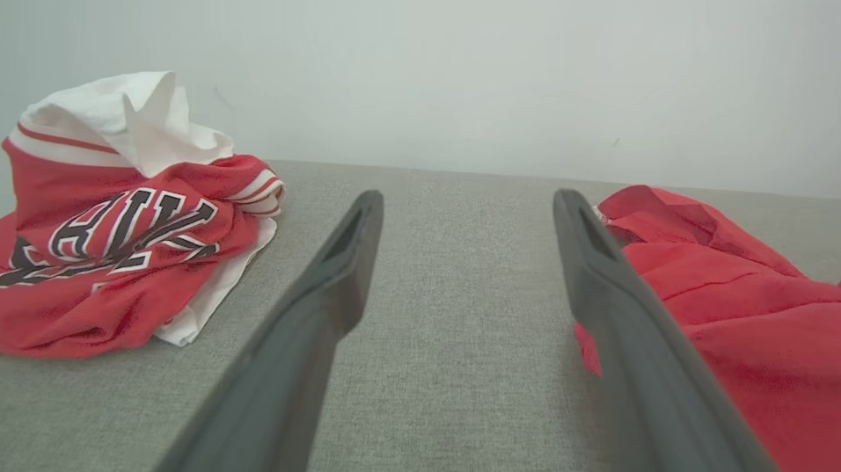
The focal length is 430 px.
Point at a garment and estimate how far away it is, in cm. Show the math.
Position in the image: (105, 268)
Endpoints: (17, 355), (188, 120)
Size in the image = √((188 − 17)² + (355 − 120)²) = 291 px
Actual size ≈ 16.4 cm
Distance = focal length × actual size / size in the image = 430 × 16.4 / 291 = 24.2 cm
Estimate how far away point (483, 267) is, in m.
0.322
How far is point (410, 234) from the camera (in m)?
0.354
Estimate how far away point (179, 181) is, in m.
0.252
